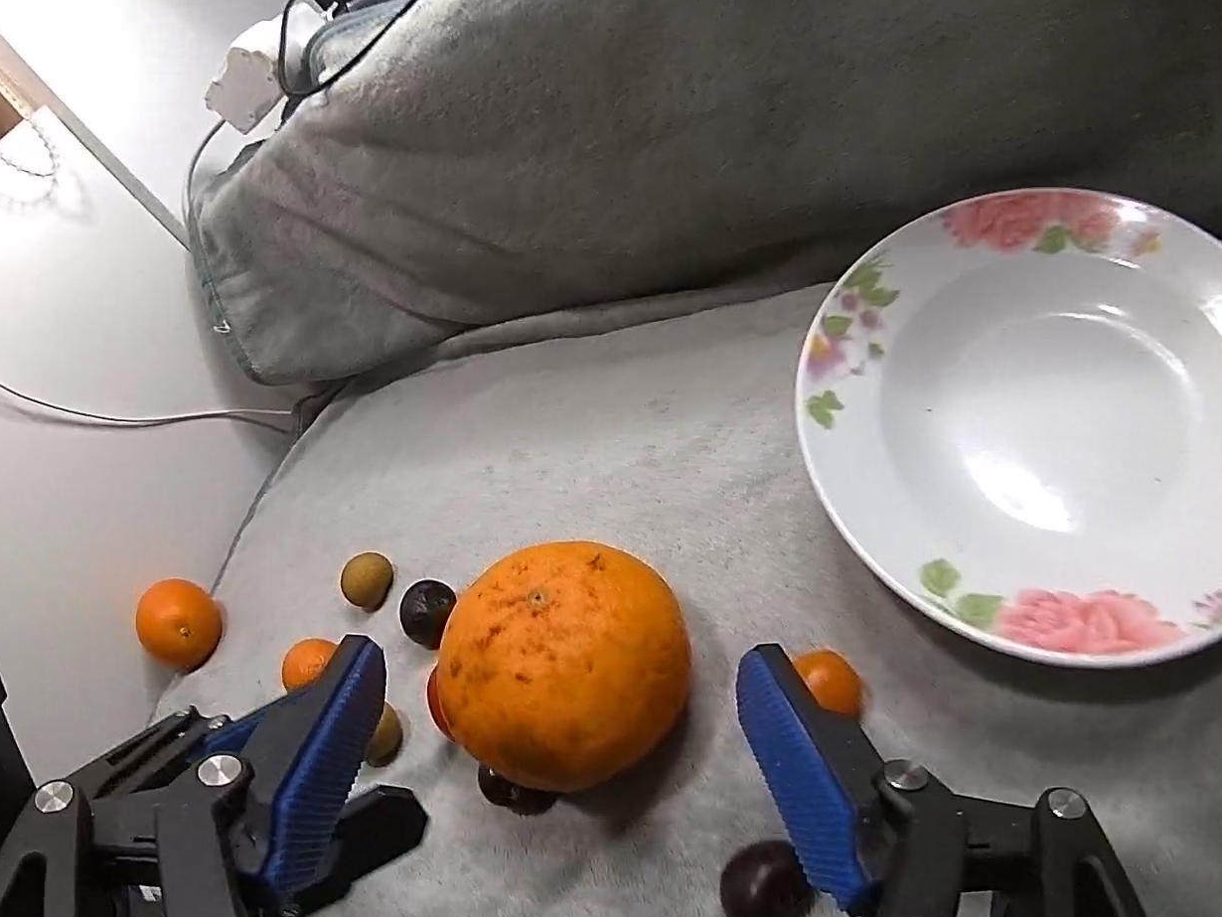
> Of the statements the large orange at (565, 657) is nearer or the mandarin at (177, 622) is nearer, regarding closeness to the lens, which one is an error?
the mandarin is nearer
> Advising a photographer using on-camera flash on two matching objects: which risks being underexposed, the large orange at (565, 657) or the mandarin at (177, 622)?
the mandarin
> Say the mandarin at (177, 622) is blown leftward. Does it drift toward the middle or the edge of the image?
the edge
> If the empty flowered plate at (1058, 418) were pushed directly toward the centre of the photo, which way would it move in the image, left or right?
left
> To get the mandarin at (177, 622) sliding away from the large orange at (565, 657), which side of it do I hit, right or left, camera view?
right
